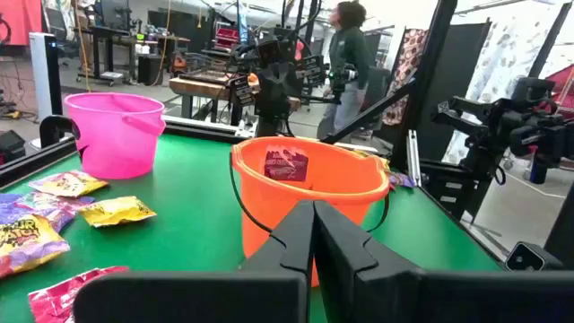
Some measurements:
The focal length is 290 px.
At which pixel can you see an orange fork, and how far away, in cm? Not in view
